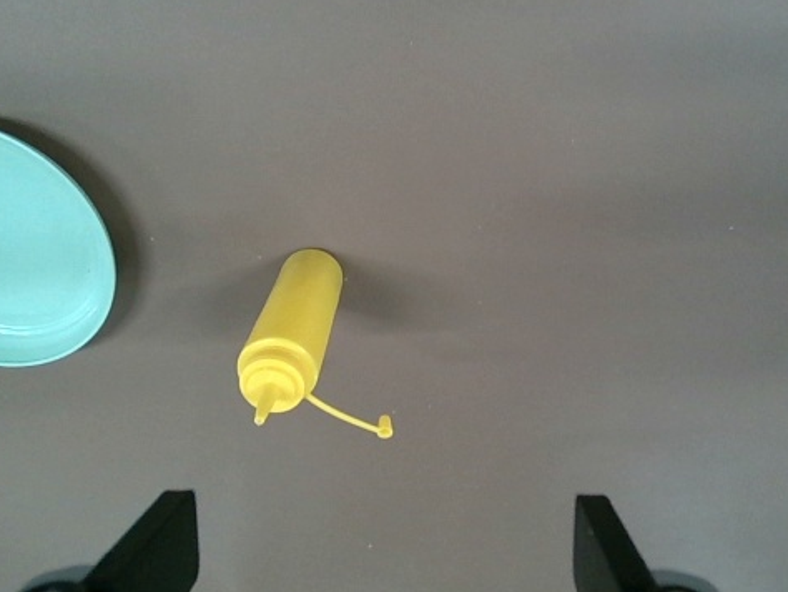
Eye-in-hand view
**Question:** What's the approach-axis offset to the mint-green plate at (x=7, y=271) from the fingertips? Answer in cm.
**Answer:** about 29.6 cm

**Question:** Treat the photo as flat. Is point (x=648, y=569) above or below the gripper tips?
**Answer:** below

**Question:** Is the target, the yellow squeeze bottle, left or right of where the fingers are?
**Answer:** left

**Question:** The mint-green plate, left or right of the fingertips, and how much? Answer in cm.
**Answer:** left 28.9 cm

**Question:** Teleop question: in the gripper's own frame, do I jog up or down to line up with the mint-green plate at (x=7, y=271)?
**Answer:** up

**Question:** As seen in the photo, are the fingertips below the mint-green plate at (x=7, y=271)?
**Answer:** yes

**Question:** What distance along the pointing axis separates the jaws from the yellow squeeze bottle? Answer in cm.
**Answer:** about 24.8 cm

